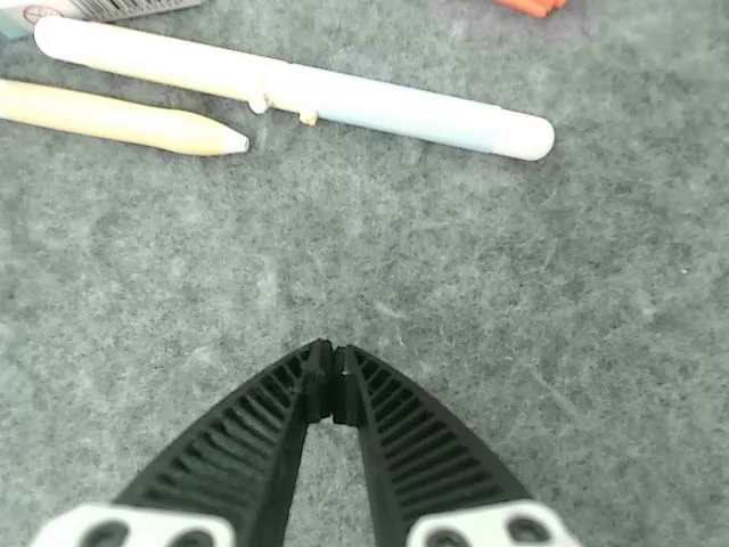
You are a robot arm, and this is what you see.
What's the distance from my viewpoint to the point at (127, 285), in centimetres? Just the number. 14.3
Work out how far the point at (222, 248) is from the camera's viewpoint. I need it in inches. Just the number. 5.6
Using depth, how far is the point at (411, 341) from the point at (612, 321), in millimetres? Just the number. 53
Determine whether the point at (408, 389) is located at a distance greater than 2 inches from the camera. Yes
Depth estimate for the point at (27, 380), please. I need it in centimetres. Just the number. 14.1
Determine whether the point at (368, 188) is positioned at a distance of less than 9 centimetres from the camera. No
